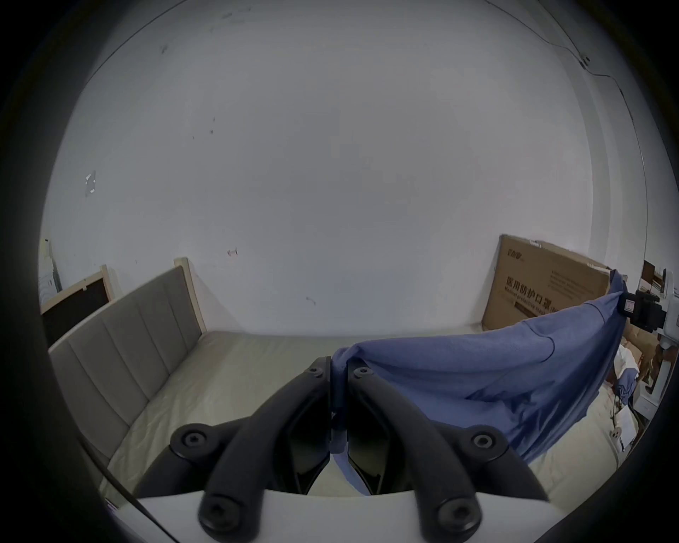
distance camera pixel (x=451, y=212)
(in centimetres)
74.4 centimetres

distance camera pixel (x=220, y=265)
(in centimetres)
79.0 centimetres

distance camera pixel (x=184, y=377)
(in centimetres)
54.9 centimetres

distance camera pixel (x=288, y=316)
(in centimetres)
87.7 centimetres

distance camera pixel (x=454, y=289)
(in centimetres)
86.0 centimetres

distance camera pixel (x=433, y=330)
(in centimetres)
91.6 centimetres

